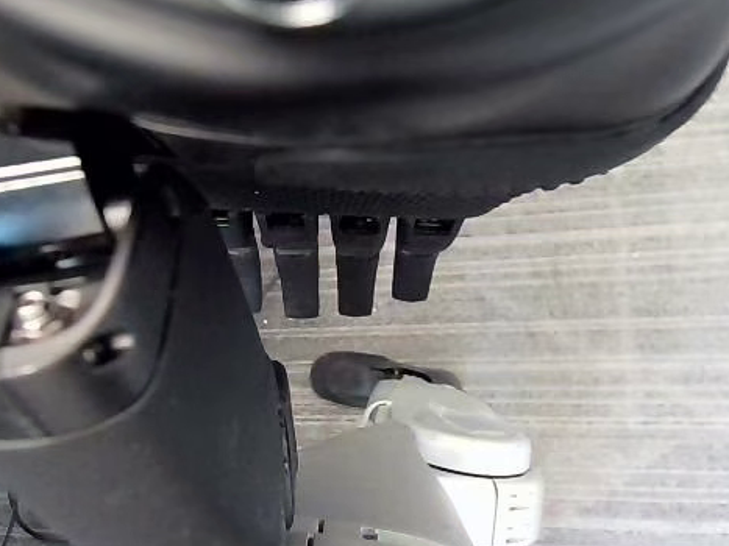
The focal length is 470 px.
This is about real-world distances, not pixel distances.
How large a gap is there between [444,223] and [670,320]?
52.7 cm

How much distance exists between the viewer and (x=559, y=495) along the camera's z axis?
564mm

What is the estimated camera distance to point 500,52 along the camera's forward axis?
5.1 cm

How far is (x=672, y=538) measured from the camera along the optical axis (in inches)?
21.28

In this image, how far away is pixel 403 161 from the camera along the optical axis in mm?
66

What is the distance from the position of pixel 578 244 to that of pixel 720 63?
53.2 cm

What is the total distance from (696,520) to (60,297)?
68.2 centimetres

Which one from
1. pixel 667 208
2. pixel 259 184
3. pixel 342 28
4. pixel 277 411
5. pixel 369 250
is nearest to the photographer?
pixel 342 28

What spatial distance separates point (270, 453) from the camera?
3.61 inches

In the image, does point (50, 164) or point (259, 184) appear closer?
point (50, 164)

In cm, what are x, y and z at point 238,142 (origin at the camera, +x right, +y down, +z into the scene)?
(-1.6, -1.7, 5.9)

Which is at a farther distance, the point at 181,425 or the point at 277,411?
the point at 277,411

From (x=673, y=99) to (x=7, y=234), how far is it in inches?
3.39

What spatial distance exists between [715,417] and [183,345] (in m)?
0.639

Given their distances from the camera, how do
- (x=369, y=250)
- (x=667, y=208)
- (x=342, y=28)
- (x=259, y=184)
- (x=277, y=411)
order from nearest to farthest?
(x=342, y=28)
(x=259, y=184)
(x=277, y=411)
(x=369, y=250)
(x=667, y=208)

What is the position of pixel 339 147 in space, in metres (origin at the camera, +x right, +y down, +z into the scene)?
(-0.003, -0.017, 0.061)

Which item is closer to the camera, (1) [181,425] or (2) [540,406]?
(1) [181,425]

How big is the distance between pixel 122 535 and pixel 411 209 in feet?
0.233

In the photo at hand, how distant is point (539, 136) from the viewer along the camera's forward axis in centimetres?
6.5

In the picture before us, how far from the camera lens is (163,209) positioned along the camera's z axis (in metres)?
0.059

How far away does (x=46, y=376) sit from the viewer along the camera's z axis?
4.7 cm

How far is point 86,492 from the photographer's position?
0.197 feet

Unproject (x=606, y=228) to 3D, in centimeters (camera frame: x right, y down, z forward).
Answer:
(28.0, -5.2, 55.2)
